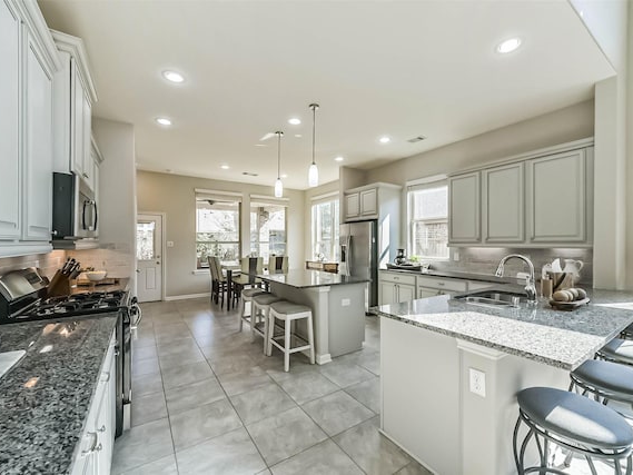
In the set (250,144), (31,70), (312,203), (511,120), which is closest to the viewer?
(31,70)

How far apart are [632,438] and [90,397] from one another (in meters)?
2.02

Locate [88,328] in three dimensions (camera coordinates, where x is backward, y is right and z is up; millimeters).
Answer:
(-1640, -1293, -518)

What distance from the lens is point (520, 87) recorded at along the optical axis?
9.22ft

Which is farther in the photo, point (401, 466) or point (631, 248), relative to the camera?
point (631, 248)

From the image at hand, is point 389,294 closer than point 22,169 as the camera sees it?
No

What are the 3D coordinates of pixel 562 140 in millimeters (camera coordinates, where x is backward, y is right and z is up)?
(-3274, 2869, 1129)

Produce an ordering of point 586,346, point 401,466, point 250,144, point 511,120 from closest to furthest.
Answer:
point 586,346
point 401,466
point 511,120
point 250,144

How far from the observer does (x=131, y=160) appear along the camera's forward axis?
12.1ft

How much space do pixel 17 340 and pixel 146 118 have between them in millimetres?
2949

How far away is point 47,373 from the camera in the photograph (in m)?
1.12

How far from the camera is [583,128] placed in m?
3.11

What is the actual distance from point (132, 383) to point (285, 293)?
1.90m

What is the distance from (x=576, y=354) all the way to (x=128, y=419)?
2.77 metres

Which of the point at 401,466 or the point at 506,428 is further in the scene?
the point at 401,466

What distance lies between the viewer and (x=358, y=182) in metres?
6.01

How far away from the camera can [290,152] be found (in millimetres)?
4895

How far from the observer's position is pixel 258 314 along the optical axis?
4.53 meters

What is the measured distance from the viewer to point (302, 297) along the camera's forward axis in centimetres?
358

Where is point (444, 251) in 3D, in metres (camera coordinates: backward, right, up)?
(-4.68, 2.12, -0.24)

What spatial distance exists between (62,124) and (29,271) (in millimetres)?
1107

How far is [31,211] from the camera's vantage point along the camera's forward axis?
140cm

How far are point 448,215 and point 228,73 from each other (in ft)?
10.9
